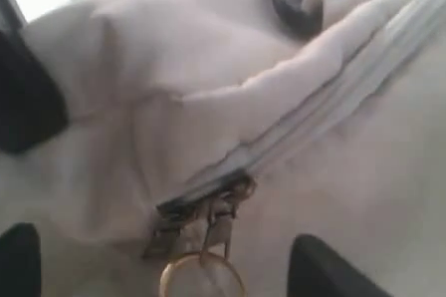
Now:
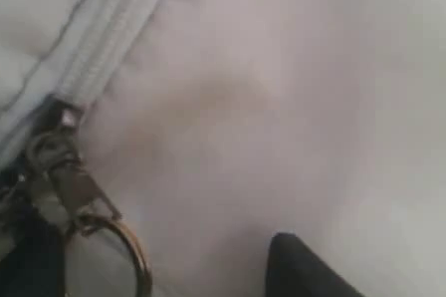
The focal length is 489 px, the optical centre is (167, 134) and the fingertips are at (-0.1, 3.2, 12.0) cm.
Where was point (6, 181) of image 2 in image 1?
[179, 211]
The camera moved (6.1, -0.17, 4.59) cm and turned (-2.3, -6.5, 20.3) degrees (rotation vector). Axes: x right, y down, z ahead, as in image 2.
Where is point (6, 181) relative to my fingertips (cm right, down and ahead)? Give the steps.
Same point in image 1: (179, 211)
Lens distortion: small
Without the rotation = (179, 211) rotated by (2.3, 6.5, -20.3) degrees = (256, 173)
Parallax in x = 256 − 6 = 250 px
Pixels from centre = 256 − 167 = 89 px
Depth = (focal length × move right − pixels from centre × move ahead) ÷ parallax = (489 × 6.1 − 89 × 4.59) ÷ 250 = (2982.9 − 408.51) ÷ 250 = 2574.39 ÷ 250 = 10.3 cm
Right of the camera = (x − centre x) × depth ÷ focal length = (6 − 167) × 10.3 ÷ 489 = -3.4 cm
Down from the camera = (y − centre y) × depth ÷ focal length = (181 − 134) × 10.3 ÷ 489 = 1.0 cm
From the fingertips = (right, down, depth) − fingertips = (-3.4, 1.0, 10.3) − (-0.1, 3.2, 12.0) = (-3.3, -2.2, -1.7) cm
Would closing now pinch that exact spot? no
